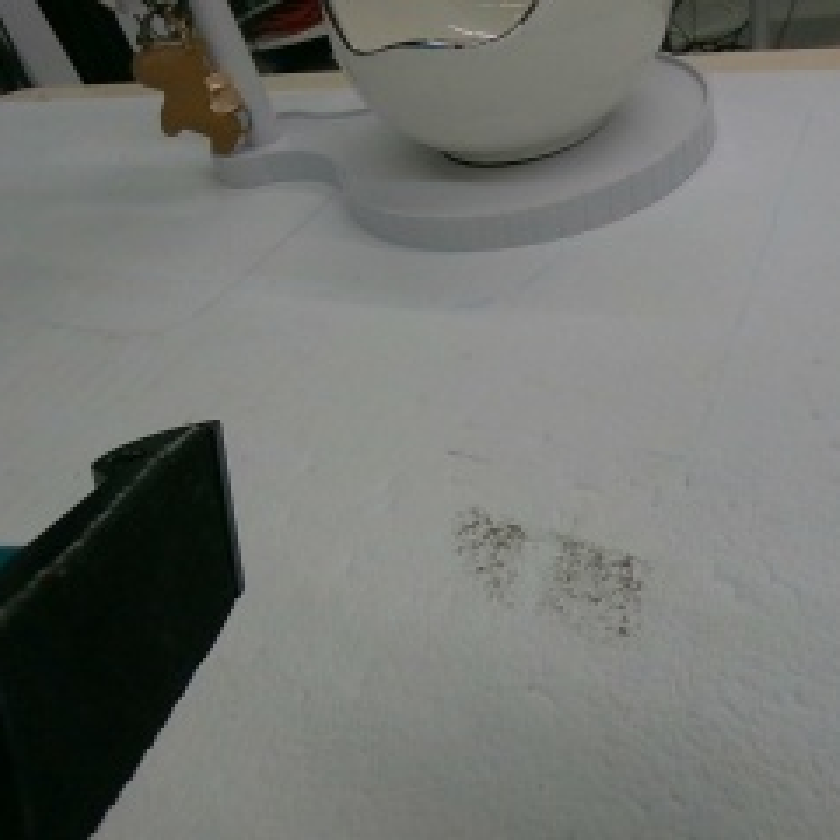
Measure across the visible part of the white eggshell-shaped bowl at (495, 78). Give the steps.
Real size ≈ 10.5 cm
Edges: (355, 82), (631, 82)
Apparent size = 631 - 355 = 276 px
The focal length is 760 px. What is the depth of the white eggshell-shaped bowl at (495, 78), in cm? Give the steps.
Depth = focal length · real size / apparent size = 760 · 10.5 / 276 = 28.9 cm
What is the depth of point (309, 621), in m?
0.18
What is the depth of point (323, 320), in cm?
28.1
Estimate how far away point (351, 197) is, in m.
0.33
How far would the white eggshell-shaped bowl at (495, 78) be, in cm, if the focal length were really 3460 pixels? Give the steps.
Depth = focal length · real size / apparent size = 3460 · 10.5 / 276 = 131.6 cm
